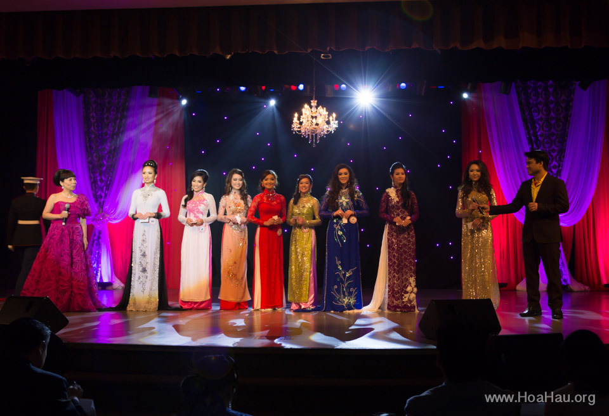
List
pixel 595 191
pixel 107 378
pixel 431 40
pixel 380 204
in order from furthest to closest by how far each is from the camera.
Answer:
1. pixel 595 191
2. pixel 380 204
3. pixel 431 40
4. pixel 107 378

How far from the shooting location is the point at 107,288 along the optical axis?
25.3 ft

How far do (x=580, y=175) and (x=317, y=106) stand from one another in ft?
14.0

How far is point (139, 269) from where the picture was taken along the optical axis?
5633 mm

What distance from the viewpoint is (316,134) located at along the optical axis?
785 cm

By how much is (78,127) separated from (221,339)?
18.7ft

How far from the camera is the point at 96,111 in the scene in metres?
7.95

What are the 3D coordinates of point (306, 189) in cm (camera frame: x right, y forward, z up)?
(3, 566, 21)

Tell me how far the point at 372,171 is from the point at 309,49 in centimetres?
390

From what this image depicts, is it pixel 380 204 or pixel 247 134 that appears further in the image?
pixel 247 134

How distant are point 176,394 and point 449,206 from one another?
5.90 m

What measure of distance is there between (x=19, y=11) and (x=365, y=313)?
15.4 feet

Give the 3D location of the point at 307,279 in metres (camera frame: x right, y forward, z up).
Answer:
(0.03, 5.54, -0.84)

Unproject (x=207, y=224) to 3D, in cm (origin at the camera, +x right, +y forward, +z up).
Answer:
(-117, 579, -20)

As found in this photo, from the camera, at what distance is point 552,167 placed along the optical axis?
7.32 meters

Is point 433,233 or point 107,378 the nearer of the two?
point 107,378

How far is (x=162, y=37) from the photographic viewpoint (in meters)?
4.51

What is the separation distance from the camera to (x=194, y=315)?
5.18 m

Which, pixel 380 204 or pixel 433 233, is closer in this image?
pixel 380 204

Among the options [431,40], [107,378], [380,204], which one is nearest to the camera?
[107,378]

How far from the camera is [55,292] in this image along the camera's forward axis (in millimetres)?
5328

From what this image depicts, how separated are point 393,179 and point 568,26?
2297mm

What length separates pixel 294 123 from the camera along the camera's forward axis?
23.7 ft
